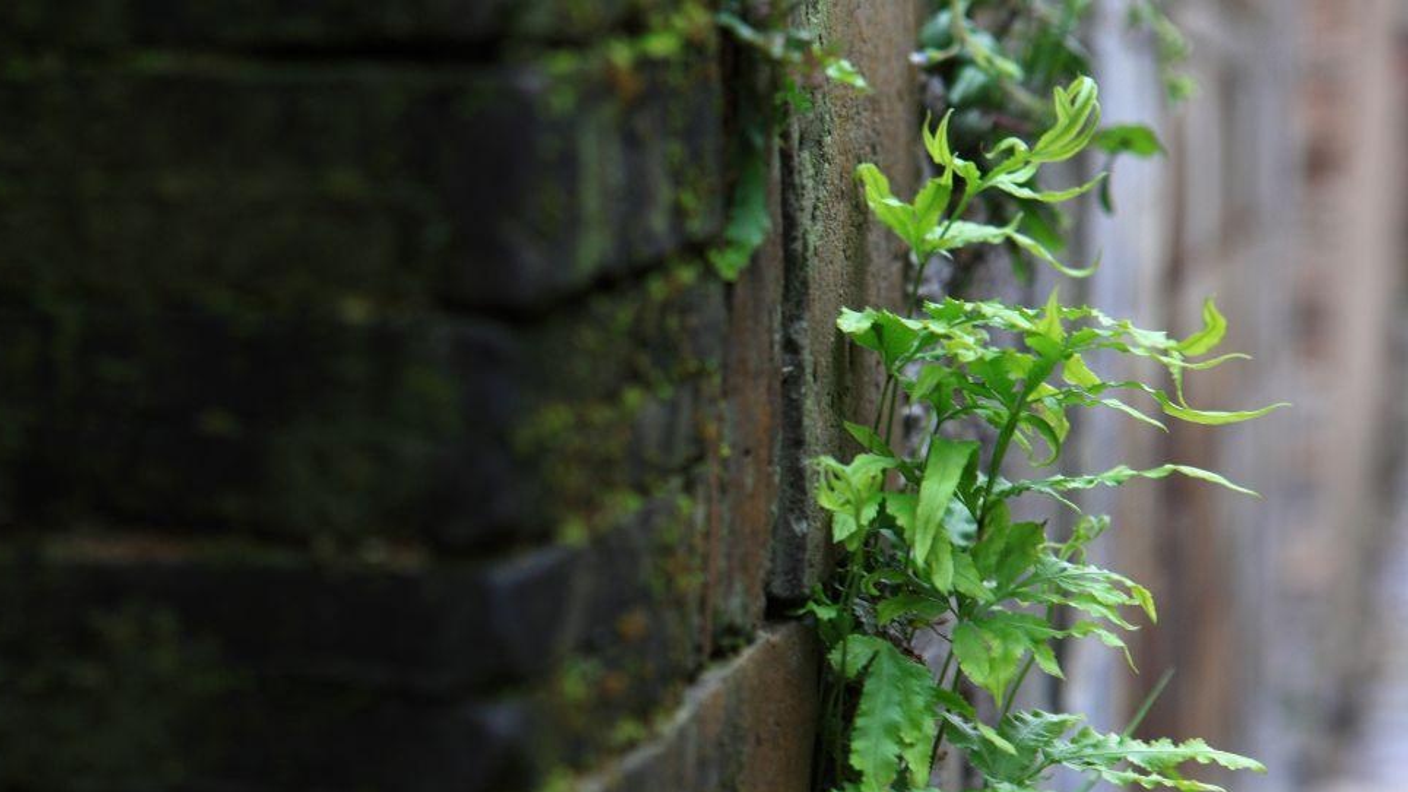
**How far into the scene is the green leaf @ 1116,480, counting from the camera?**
Roughly 80.7 centimeters.

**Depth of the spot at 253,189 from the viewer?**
Roughly 60.5 centimeters.

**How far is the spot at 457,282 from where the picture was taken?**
Roughly 60.3 centimeters.

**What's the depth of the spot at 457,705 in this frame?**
Roughly 60.8 centimeters.

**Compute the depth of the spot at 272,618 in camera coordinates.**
Roughly 61.2 centimeters.

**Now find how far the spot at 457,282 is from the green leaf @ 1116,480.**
Roughly 27.3 centimeters.

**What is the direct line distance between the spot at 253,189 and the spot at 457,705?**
Roughly 11.4 centimeters.

